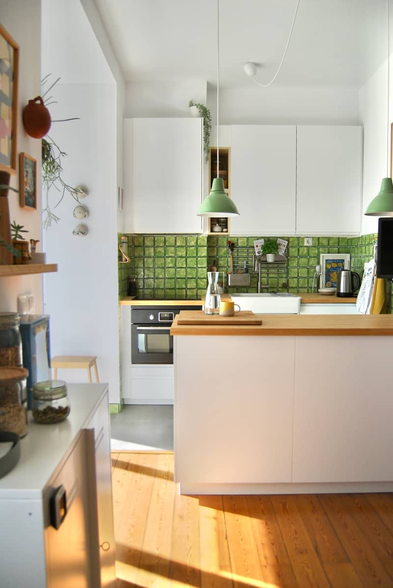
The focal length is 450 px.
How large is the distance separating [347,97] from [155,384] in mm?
3336

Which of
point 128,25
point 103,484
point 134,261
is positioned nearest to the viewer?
point 103,484

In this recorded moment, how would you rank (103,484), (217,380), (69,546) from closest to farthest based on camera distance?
(69,546), (103,484), (217,380)

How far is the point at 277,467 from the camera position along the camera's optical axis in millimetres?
2465

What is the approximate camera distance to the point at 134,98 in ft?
13.9

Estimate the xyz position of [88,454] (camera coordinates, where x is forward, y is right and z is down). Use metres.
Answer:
(1.36, -0.33, 0.48)

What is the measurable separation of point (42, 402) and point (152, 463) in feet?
5.54

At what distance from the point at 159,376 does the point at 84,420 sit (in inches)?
105

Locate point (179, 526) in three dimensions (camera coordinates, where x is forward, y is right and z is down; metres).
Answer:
(2.20, -0.08, 1.13)

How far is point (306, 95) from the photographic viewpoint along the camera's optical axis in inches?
175

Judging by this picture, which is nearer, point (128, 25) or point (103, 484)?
point (103, 484)

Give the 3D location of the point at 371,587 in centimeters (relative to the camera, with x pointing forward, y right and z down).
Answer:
(179, 70, 117)

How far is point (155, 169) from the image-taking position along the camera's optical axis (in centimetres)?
411

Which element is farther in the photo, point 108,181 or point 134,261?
point 134,261

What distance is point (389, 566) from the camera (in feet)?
6.31

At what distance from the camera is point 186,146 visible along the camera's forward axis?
4.09 m

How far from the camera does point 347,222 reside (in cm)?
429

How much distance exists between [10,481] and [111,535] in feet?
2.69

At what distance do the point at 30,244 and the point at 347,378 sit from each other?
174cm

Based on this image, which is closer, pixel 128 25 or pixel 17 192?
pixel 17 192

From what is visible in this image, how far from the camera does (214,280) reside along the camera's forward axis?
2664mm

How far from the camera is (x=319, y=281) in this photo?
4.72m

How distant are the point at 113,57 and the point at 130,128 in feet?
2.01
